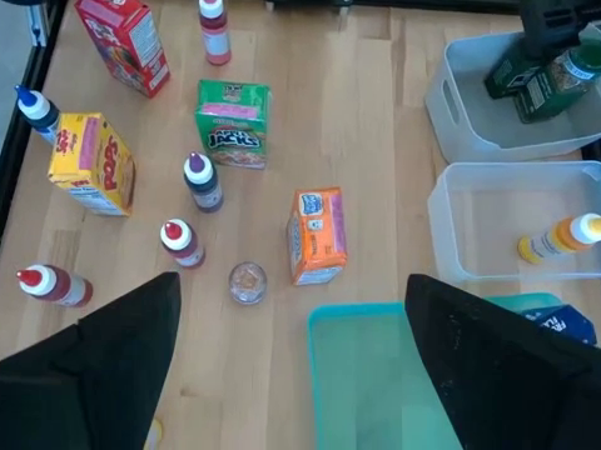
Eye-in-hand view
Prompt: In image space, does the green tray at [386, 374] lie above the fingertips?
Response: no

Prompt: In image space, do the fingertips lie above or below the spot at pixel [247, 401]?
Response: above

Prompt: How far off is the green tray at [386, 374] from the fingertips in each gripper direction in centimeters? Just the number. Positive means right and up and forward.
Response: [12.6, -25.2, 25.7]

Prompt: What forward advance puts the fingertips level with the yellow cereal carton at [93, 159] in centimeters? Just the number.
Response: 28.5

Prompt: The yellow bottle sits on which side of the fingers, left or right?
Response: right

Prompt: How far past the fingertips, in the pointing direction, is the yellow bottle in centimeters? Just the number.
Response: 27.5

